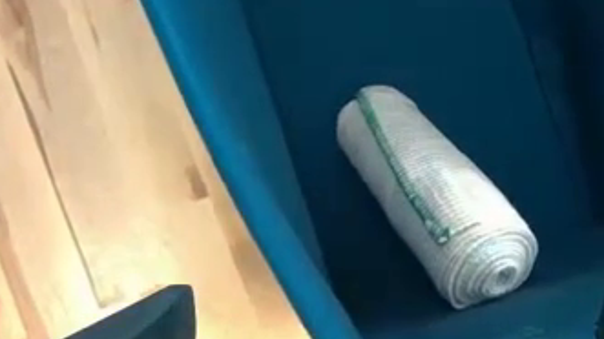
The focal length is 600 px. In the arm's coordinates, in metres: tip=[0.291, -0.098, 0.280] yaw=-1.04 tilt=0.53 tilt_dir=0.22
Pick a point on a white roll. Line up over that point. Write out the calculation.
White roll: at (458, 225)
Going straight down, the gripper lands at: (295, 307)
Error right in the image ≈ 0.069 m
Error up in the image ≈ 0.041 m
Image right, in the arm's axes = (cos(yaw), sin(yaw)) = (cos(-1.04), sin(-1.04)) = (0.506, -0.862)
Image up, in the arm's axes = (-sin(yaw), cos(yaw)) = (0.862, 0.506)
Move = error right * image right + error up * image up = 0.069 * (0.506, -0.862) + 0.041 * (0.862, 0.506) = (0.070, -0.039) m
New position = tip + move = (0.291, -0.098) + (0.070, -0.039) = (0.361, -0.137) m
Length of the move = sqrt(0.070^2 + (-0.039)^2) = 0.080 m
Lined up before the move (within 0.02 m)? 0.080 >= 0.02, so no
